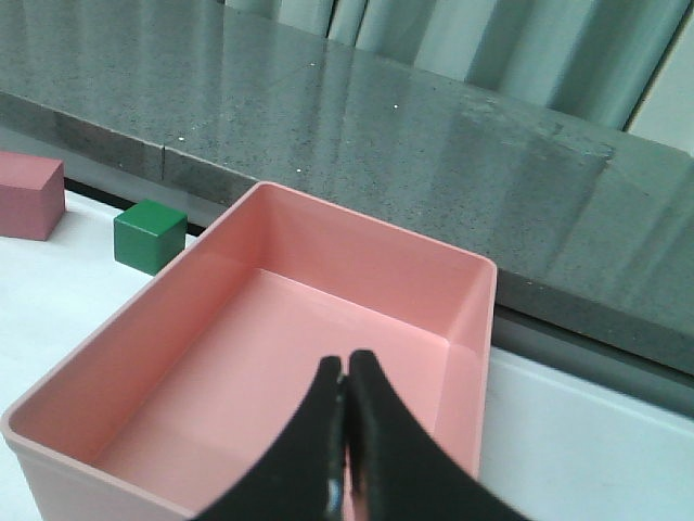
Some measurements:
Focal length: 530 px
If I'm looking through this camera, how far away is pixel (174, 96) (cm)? 65.3 centimetres
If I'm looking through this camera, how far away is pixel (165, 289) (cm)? 38.3 centimetres
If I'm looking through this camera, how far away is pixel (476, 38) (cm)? 101.6 centimetres
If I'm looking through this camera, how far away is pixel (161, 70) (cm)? 71.6 centimetres
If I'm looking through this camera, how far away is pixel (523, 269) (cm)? 51.0 centimetres
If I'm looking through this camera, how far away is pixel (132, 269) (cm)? 52.9 centimetres
